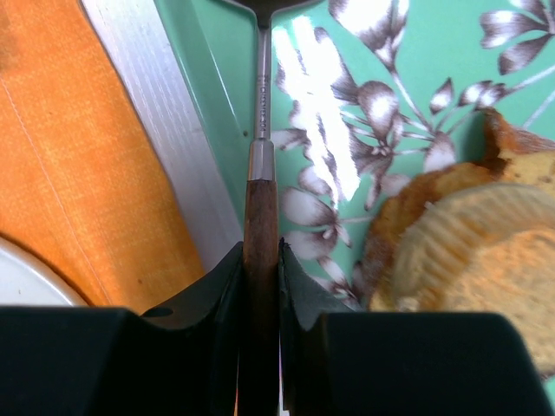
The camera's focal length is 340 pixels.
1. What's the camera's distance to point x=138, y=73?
about 13.9 cm
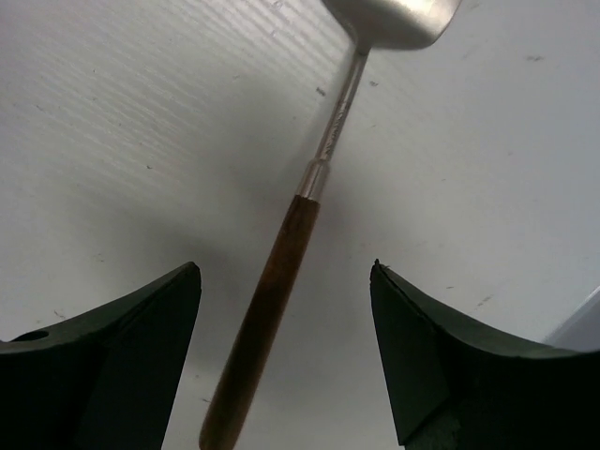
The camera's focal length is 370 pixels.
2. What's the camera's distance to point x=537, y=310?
about 21.3 cm
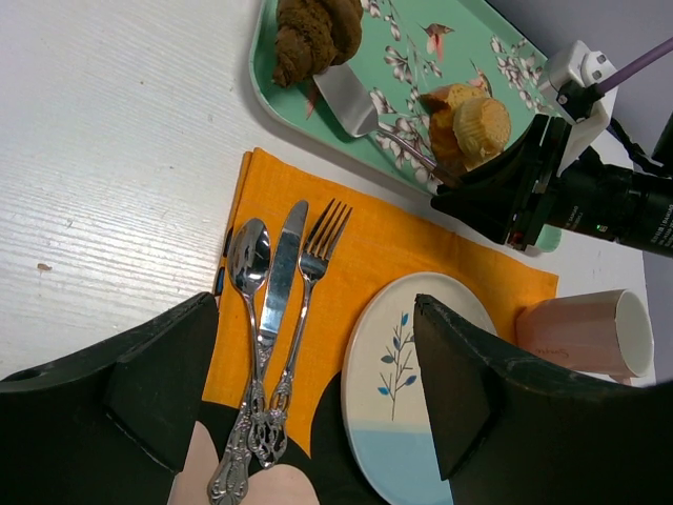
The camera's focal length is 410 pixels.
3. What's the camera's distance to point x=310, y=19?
about 31.1 cm
